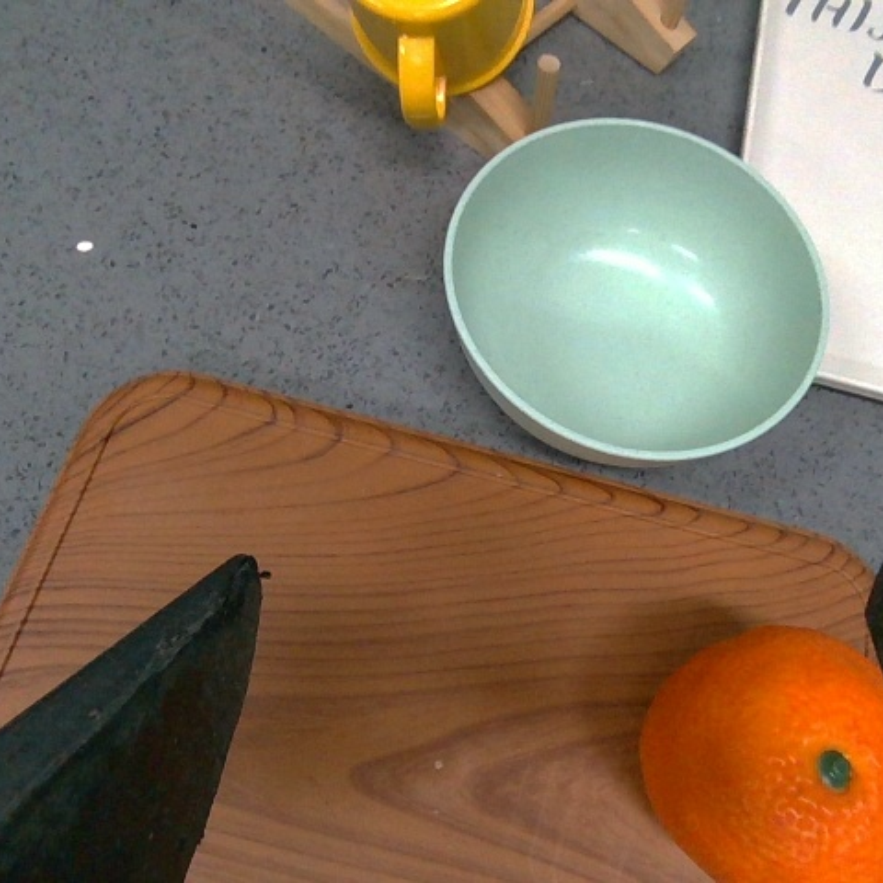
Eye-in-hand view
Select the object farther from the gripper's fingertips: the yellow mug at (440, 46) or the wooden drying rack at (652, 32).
the wooden drying rack
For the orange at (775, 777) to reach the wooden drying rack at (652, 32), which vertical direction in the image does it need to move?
up
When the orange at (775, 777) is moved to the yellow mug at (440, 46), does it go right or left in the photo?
left
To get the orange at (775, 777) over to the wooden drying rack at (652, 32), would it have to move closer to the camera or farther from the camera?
farther
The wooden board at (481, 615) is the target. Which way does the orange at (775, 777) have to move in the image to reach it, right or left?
left
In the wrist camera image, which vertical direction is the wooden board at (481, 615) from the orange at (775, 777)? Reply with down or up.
up
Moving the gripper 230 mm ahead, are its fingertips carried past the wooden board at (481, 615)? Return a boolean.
true
